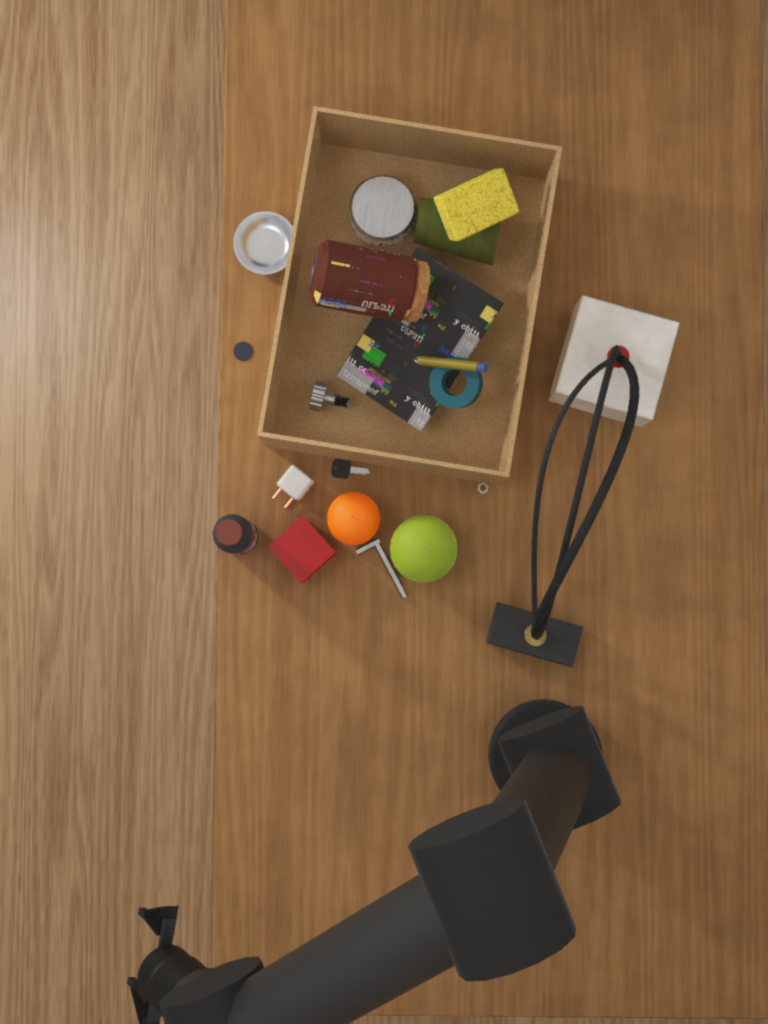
Prompt: From this vantage point, how far off is the key at pixel (345, 469), in metres? Just the number.
Response: 1.71

Prompt: What's the range from the camera to the can at pixel (382, 210), in metres? Just the number.
Response: 1.70

Prompt: How much distance separates the camera from the book at pixel (432, 335), in metres? Just the number.
Response: 1.67

Prompt: The spot at pixel (356, 566) — depth, in metres? Just the number.
Response: 1.71

Prompt: How much farther from the camera is the spot at pixel (211, 50) than the spot at pixel (647, 494), in metres? Just the number.
Response: 0.65

Prompt: Distance from camera: which is greater, the spot at pixel (252, 133) or the spot at pixel (563, 839)?
Response: spot at pixel (252, 133)

Prompt: how far apart the spot at pixel (563, 839) and the key at pixel (345, 469)
I need it in metres. Just the number.
Response: 0.61

